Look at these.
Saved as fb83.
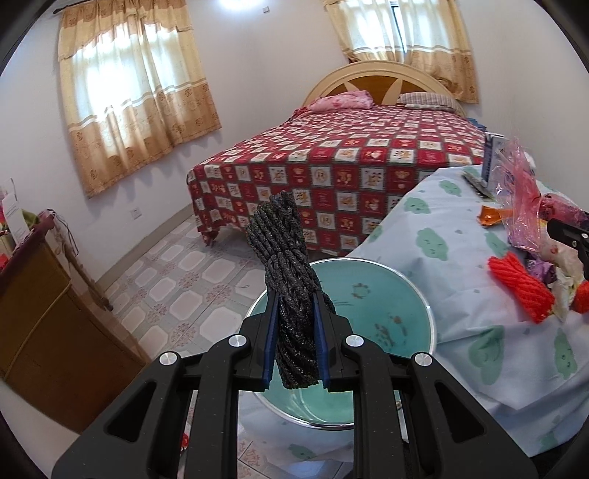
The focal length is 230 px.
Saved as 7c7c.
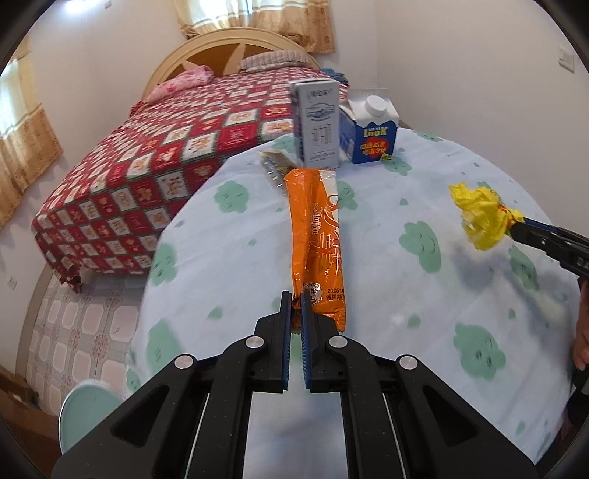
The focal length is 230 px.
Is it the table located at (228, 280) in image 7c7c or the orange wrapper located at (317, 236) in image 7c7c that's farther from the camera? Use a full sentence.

When the table located at (228, 280) in image 7c7c and the orange wrapper located at (317, 236) in image 7c7c are compared by camera distance, the farther is the table.

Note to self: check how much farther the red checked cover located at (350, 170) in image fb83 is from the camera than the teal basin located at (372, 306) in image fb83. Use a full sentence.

Depth-wise, the red checked cover located at (350, 170) in image fb83 exceeds the teal basin located at (372, 306) in image fb83 by 40.5 centimeters.

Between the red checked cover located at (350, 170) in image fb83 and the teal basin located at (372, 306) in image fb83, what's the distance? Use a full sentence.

As the crow flies, the red checked cover located at (350, 170) in image fb83 to the teal basin located at (372, 306) in image fb83 is 53.7 centimeters.

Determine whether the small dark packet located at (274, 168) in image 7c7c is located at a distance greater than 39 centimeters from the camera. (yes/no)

No

